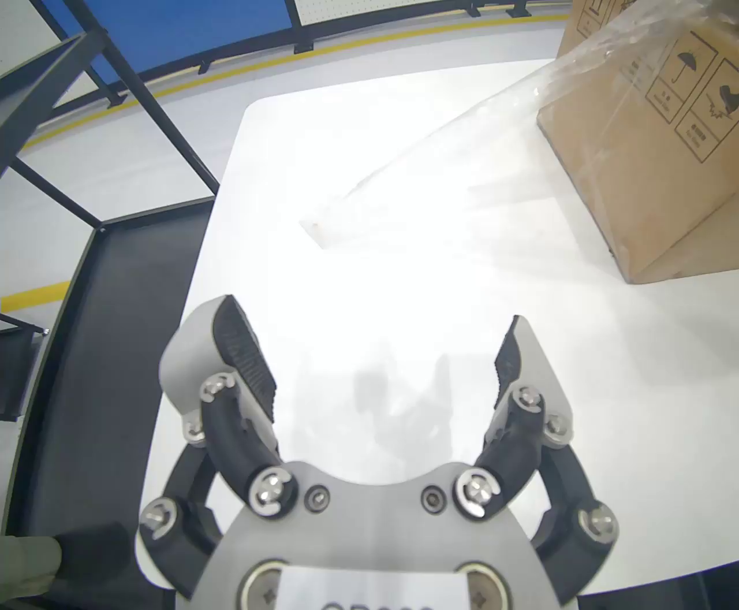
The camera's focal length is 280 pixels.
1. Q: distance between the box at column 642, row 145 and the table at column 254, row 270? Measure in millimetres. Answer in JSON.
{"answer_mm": 353}
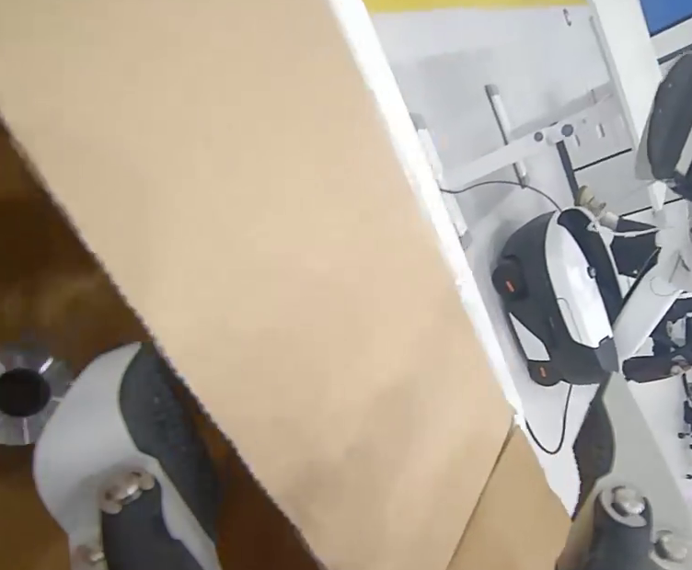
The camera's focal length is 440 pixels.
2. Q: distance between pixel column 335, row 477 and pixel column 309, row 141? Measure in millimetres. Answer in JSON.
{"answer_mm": 98}
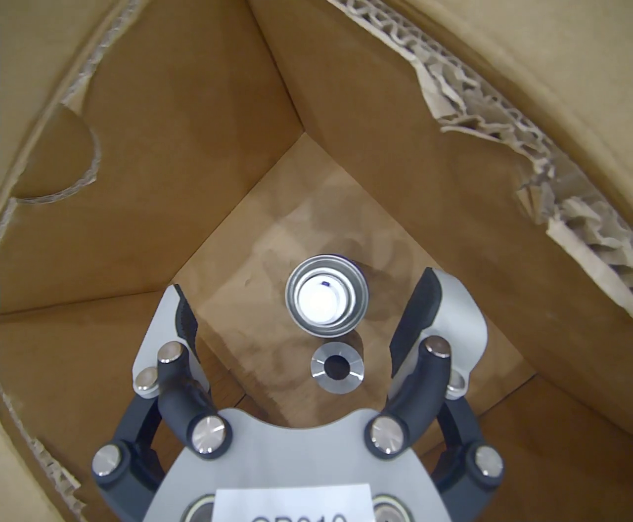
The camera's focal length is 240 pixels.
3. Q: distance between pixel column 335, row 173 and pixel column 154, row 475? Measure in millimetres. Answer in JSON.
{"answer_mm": 218}
